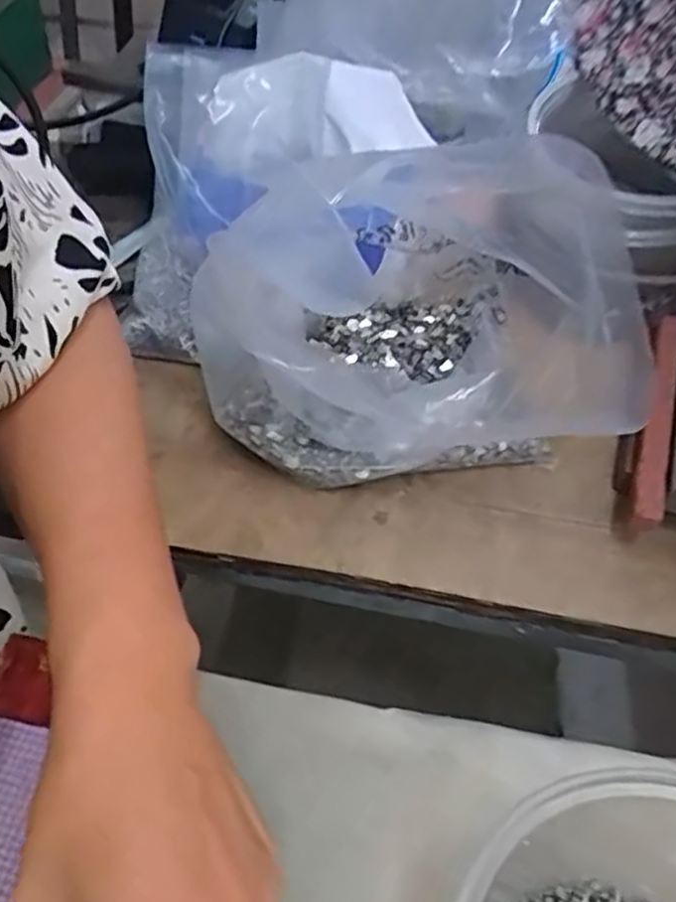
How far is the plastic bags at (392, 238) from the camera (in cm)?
38.5
